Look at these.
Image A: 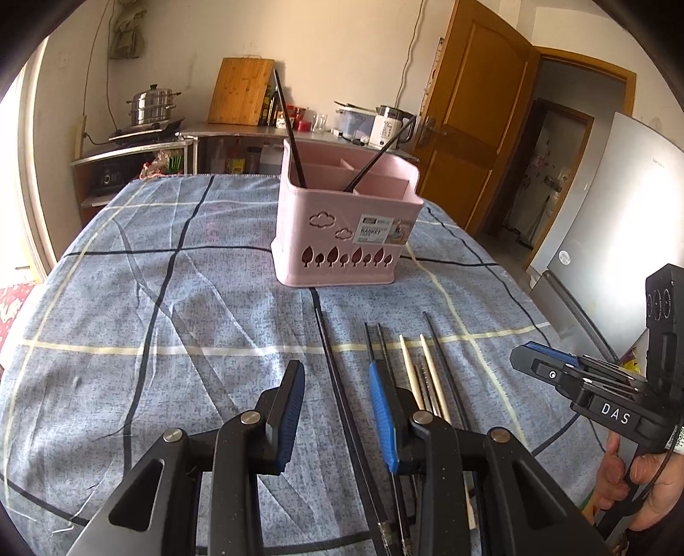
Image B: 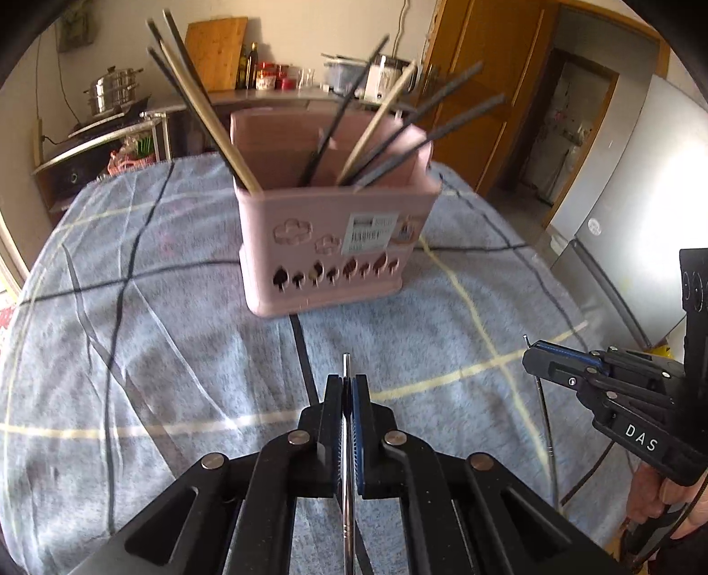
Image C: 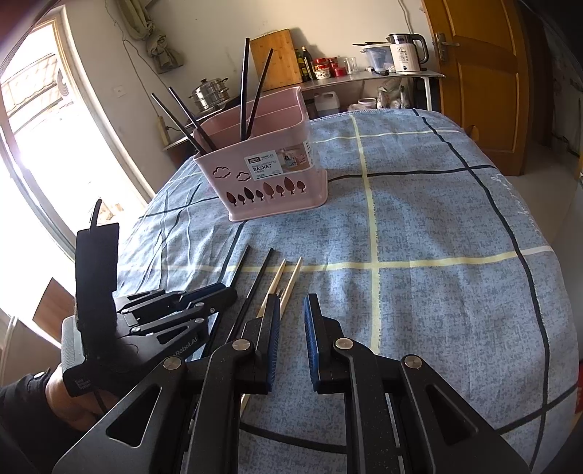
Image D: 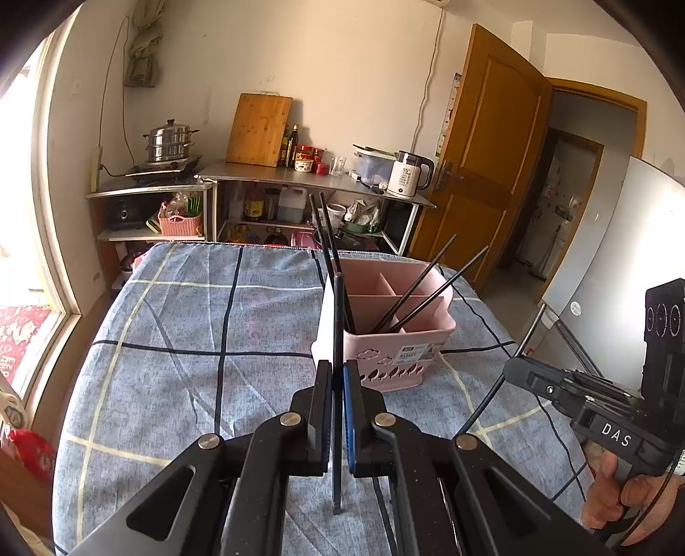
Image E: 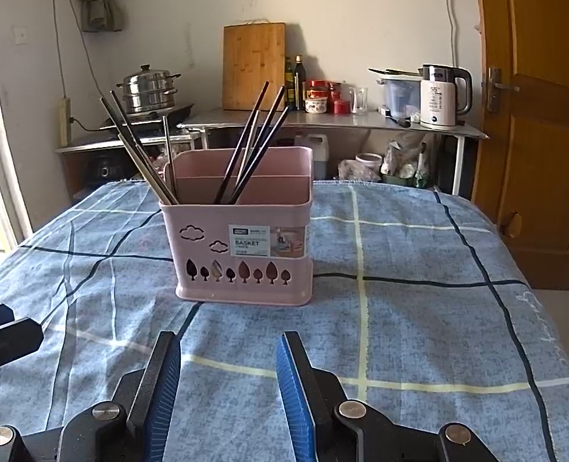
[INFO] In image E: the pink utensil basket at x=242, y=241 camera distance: 33.9 centimetres.
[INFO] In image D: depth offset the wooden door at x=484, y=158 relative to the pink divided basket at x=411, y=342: 96.1 centimetres.
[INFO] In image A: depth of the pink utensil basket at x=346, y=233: 26.0 centimetres.
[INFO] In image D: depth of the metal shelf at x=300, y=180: 116.3 centimetres.
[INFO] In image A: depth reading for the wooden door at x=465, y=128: 119.5 centimetres.
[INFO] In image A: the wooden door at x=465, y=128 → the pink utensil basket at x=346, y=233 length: 153.8 centimetres.
